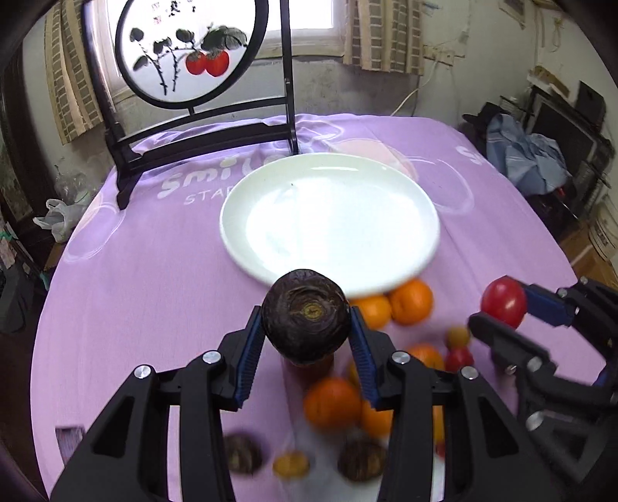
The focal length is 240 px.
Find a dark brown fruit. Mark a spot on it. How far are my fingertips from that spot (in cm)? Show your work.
Where the fingertips would meet: at (304, 316), depth ≈ 13.1 cm
Dark brown fruit: at (305, 309), depth ≈ 10.4 cm
Forward = object depth - fingertip depth = 10.4 - 13.1 = -2.7 cm
Right of the fingertips ≈ 0.0 cm
Down from the fingertips ≈ -1.0 cm
Straight-line distance = sqrt(forward^2 + right^2 + down^2) = sqrt((-2.7)^2 + 0.0^2 + (-1.0)^2) = 2.9 cm
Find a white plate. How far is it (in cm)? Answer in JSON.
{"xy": [348, 218], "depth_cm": 29.4}
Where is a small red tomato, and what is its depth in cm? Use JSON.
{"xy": [503, 300], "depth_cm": 8.9}
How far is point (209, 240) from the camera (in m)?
0.28
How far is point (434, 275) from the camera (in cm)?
24.3
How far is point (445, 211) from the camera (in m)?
0.30
